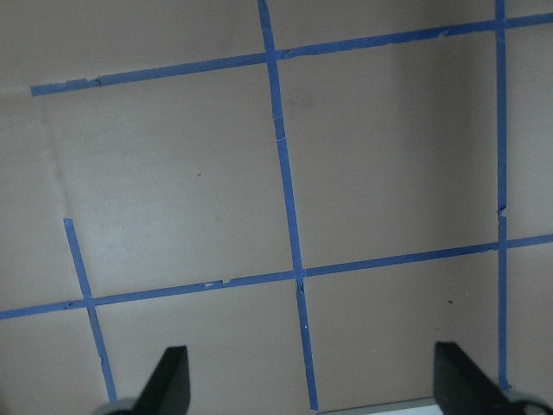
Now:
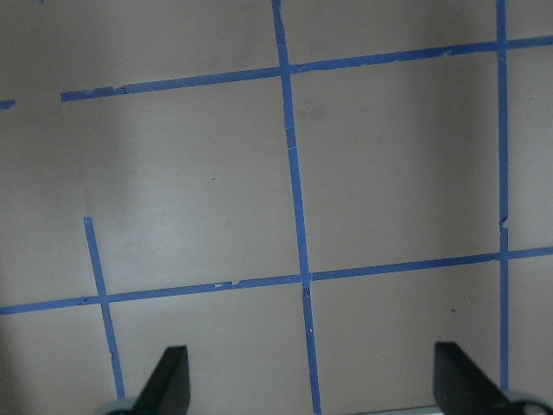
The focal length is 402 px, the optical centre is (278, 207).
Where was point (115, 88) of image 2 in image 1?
[89, 80]
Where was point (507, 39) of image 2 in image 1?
[506, 17]
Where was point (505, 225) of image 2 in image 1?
[503, 213]
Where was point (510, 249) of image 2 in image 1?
[508, 238]
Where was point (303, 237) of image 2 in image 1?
[295, 232]
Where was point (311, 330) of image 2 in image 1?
[306, 327]
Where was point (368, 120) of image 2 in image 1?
[360, 108]
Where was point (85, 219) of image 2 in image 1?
[66, 220]
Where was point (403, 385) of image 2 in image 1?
[401, 378]
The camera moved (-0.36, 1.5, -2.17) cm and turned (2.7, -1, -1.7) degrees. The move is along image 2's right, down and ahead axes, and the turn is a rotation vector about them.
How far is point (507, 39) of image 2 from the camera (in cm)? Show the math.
Match in image 1: (506, 17)
Lens distortion: small
Corrected for the turn = (506, 17) rotated by (-2.7, 1, 1.7) degrees = (516, 45)
Shift in x = 516 - 507 = 9 px, too small to triangulate
Depth ~ 43.5 cm
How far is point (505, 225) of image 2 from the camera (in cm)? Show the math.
Match in image 1: (503, 213)
Lens distortion: small
Corrected for the turn = (503, 213) rotated by (-2.7, 1, 1.7) degrees = (512, 239)
Shift in y = 239 - 225 = 14 px
Pixels from centre = 239 - 207 = 32 px
Depth = (focal length * move down - pixels from centre * move ahead) / shift = (402 * 1.5 - 32 * (-2.17)) / 14 = (603 - (-69.44)) / 14 = 672.44 / 14 = 48.0 cm
